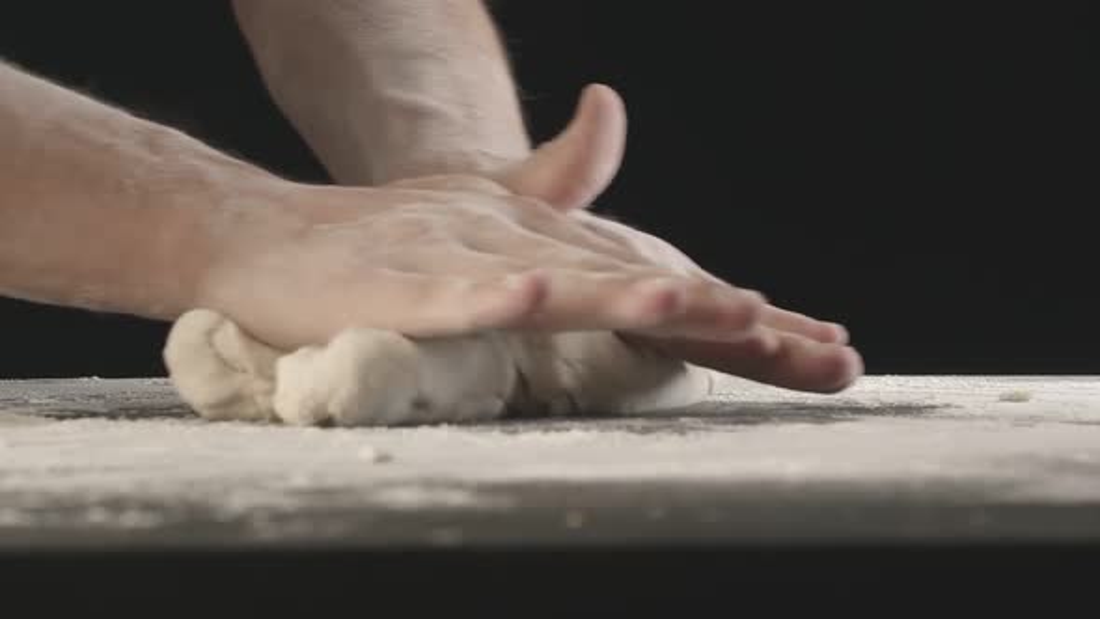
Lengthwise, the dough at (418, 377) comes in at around 18 cm.
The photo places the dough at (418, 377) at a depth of 75 cm.
